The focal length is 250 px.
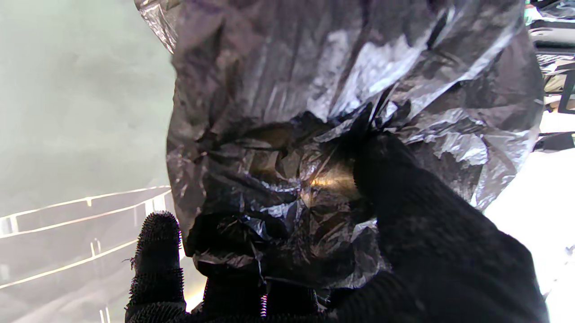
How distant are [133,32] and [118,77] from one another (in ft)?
0.324

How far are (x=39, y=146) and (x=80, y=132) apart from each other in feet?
0.207

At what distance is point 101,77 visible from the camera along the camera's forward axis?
0.462 metres

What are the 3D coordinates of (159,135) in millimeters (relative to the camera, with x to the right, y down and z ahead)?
(-290, -69, 583)

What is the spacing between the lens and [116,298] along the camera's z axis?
0.536 meters

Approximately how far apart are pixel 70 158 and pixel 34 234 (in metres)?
0.141

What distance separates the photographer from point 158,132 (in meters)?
0.579

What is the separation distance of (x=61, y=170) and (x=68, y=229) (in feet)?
0.368

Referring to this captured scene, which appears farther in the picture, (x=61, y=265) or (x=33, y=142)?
(x=61, y=265)

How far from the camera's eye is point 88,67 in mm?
441

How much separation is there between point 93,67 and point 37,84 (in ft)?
0.300

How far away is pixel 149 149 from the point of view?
565 mm

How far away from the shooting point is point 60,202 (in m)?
0.435

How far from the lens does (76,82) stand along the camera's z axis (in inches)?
16.89

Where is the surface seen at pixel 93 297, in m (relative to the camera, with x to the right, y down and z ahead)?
(-0.384, 0.271, 0.495)

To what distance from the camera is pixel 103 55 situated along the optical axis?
45.9 centimetres

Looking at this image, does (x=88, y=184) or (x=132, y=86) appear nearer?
(x=88, y=184)

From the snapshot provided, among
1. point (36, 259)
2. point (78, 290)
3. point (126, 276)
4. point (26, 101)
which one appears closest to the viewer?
point (26, 101)

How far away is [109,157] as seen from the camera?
0.494 metres

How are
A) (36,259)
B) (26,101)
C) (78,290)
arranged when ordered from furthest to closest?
(78,290) > (36,259) > (26,101)

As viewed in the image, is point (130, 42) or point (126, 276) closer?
point (130, 42)

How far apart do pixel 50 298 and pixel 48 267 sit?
60 millimetres

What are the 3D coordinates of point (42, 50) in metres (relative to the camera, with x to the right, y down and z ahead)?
(-0.378, -0.180, 0.381)
